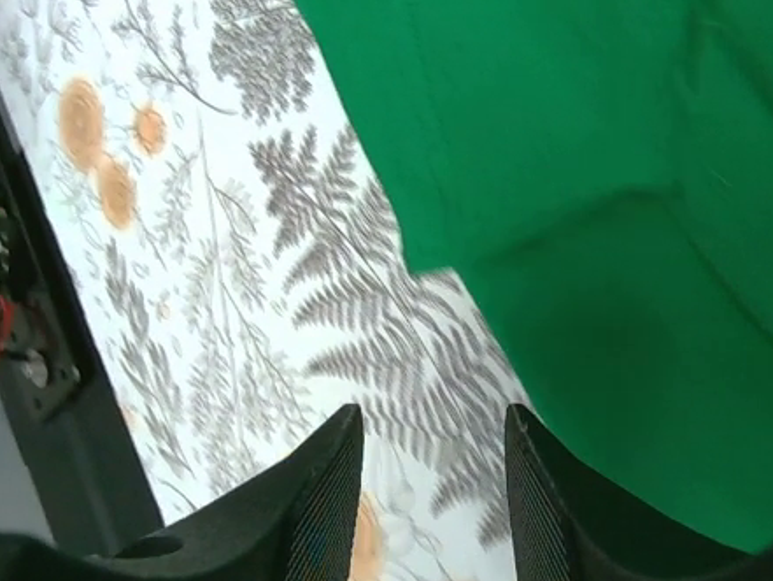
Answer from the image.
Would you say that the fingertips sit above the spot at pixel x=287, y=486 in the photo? Yes
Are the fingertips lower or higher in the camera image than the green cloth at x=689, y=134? Lower
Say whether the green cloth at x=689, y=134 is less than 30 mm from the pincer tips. No
